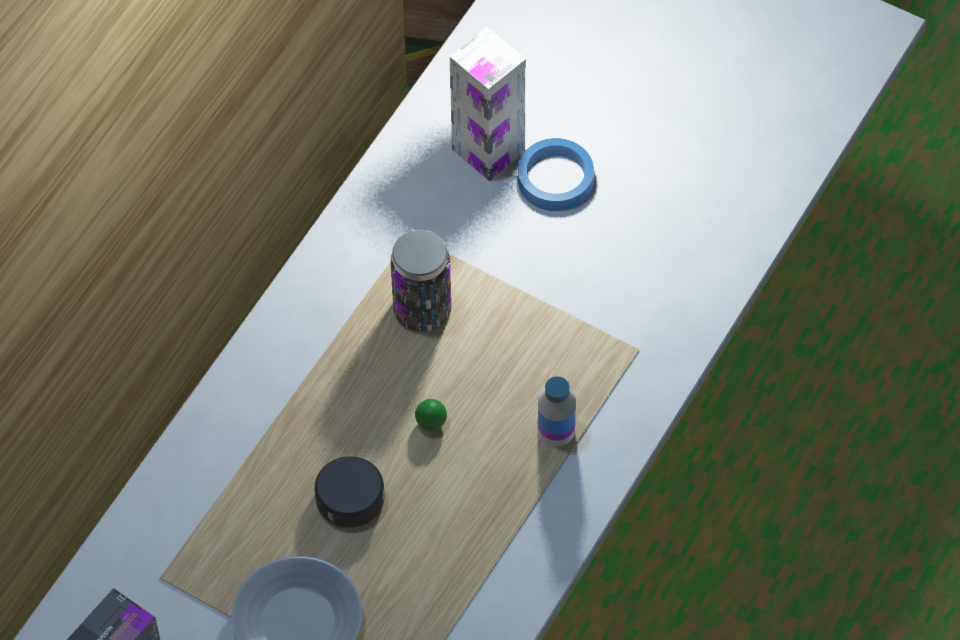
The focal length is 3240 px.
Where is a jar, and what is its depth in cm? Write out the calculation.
Pixel: (421, 280)
Edge pixels: (392, 282), (450, 278)
Size in the image = √((450 − 392)² + (282 − 278)²) = 58 px
Physical size ≈ 7.2 cm
Distance from the camera = focal length × physical size / size in the image = 3240 × 7.2 / 58 = 402.2 cm
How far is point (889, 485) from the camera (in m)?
4.967
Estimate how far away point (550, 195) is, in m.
4.185
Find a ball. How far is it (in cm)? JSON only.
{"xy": [431, 414], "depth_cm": 399.7}
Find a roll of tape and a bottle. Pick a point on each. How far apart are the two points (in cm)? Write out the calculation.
Roll of tape: pixel (555, 198), depth ≈ 418.3 cm
Bottle: pixel (556, 412), depth ≈ 394.8 cm
Difference in the image plane ≈ 27.0 cm
Depth difference = 418.3 − 394.8 = 23.5 cm
Total distance = √(difference in the image plane² + depth difference²) = √(27.0² + 23.5²) = 35.8 cm
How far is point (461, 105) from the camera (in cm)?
414.2
